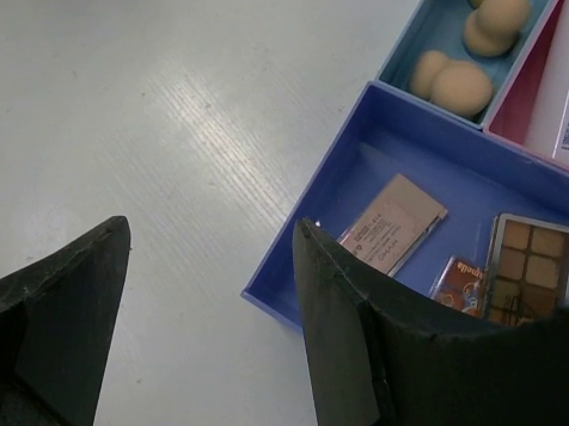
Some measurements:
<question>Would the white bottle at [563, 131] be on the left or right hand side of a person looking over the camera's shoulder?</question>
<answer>right</answer>
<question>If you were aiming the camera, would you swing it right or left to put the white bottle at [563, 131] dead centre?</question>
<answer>right</answer>
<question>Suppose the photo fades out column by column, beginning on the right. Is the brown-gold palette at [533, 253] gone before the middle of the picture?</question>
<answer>yes</answer>
